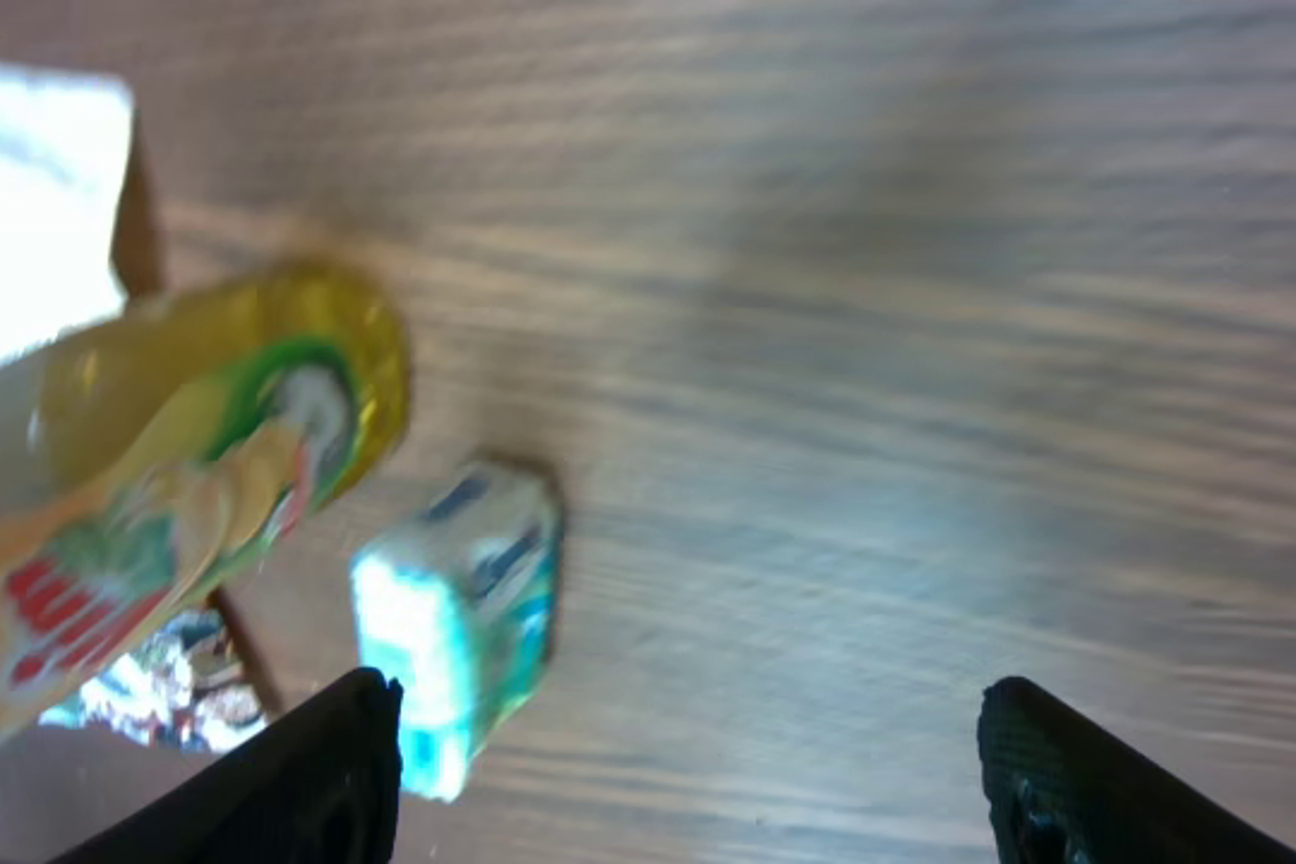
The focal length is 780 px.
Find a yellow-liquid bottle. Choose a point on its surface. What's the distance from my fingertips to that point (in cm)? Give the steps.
Where the fingertips would meet: at (708, 714), depth: about 9.5 cm
Yellow-liquid bottle: at (159, 440), depth: about 14.1 cm
Forward = object depth - fingertip depth = 14.1 - 9.5 = 4.6 cm
Right of the fingertips: about -10.0 cm
Down from the fingertips: about -3.3 cm
Distance = sqrt(forward^2 + right^2 + down^2) = sqrt(4.6^2 + (-10.0)^2 + (-3.3)^2) = 11.5 cm
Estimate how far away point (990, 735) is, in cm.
9.4
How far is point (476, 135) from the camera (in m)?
0.17
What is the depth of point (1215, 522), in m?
0.17
